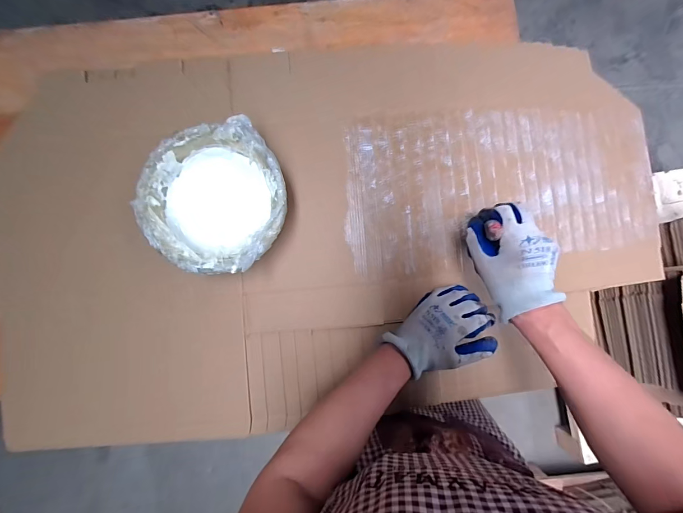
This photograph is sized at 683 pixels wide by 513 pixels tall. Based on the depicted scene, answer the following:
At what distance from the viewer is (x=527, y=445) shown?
49.07 inches

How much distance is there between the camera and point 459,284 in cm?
50.2

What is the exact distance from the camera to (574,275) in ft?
1.802

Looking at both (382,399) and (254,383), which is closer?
(382,399)

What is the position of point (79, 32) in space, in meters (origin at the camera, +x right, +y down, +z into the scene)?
(-0.441, -0.378, 0.549)

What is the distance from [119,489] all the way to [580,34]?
2426 millimetres

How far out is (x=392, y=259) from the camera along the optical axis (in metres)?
0.492

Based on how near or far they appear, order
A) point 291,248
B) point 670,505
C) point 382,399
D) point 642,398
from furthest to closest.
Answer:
point 291,248
point 382,399
point 642,398
point 670,505

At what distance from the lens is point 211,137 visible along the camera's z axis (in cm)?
44.2

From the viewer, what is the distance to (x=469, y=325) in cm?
43.8

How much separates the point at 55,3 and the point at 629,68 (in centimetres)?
236.2

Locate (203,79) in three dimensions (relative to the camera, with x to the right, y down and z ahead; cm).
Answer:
(-22.1, -28.3, 52.3)

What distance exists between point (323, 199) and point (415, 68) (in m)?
0.272

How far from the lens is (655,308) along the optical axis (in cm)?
90.5

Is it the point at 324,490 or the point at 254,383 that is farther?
the point at 254,383

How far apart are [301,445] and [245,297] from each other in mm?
226

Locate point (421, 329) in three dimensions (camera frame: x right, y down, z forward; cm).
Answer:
(11.0, 10.0, 44.4)

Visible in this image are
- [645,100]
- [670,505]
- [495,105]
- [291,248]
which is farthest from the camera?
[645,100]

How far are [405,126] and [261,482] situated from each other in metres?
0.492

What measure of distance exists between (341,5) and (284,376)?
0.628 metres

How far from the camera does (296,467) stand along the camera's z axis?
0.322 metres

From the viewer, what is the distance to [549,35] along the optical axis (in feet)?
4.582

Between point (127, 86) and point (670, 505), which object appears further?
point (127, 86)
